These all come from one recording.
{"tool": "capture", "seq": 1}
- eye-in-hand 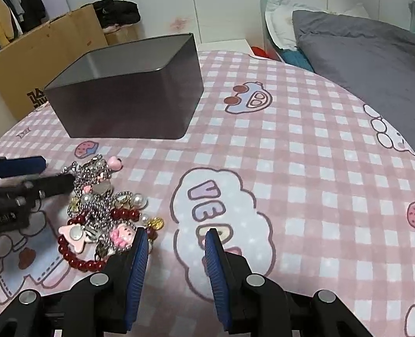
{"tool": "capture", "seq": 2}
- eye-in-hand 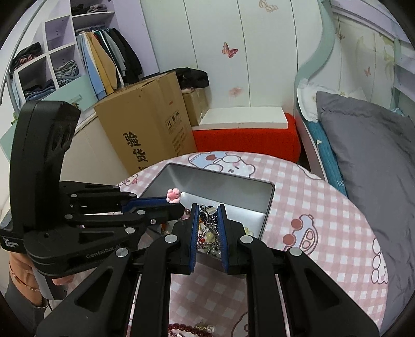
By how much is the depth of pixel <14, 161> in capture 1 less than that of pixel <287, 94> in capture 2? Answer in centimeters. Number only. 89.4
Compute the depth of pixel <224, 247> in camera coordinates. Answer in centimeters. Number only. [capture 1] 13.5
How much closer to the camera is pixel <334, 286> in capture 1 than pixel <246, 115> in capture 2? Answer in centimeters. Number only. 99.9
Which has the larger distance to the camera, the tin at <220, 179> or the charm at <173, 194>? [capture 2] tin
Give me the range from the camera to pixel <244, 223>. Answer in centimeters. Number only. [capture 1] 14.5
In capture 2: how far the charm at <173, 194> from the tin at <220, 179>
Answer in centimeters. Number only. 6.0
